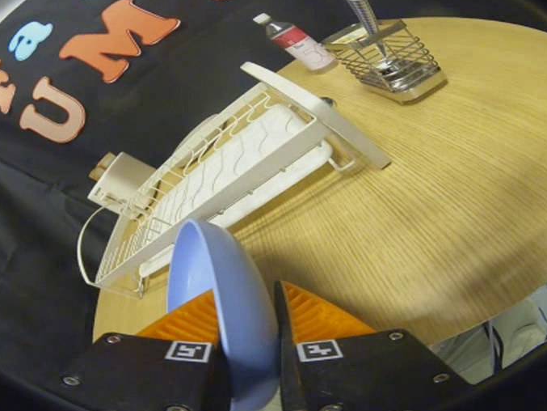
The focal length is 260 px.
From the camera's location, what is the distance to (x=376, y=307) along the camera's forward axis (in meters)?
0.145

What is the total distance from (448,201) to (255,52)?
72.4 cm

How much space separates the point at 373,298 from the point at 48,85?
1.045 meters

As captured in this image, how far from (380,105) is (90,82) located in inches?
32.50

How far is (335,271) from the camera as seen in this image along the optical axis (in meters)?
0.189

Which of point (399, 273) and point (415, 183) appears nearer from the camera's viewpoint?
point (399, 273)

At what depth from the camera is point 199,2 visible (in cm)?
50.6

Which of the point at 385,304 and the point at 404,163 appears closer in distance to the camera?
the point at 385,304

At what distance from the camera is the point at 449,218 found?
14.7 centimetres

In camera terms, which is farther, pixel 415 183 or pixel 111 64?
pixel 111 64

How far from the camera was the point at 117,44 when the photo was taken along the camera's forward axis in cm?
54.0

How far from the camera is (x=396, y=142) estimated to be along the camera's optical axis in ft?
0.745

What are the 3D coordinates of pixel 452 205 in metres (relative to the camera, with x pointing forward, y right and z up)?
(0.150, 0.122, -0.002)

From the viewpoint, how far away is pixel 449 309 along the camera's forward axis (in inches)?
4.40

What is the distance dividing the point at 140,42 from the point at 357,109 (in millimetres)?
677

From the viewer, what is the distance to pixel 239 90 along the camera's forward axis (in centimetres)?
72.1

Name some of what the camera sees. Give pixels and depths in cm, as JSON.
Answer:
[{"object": "plate", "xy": [224, 281], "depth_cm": 10.5}]

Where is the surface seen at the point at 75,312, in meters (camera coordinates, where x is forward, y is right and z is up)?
(0.686, -0.701, -0.465)
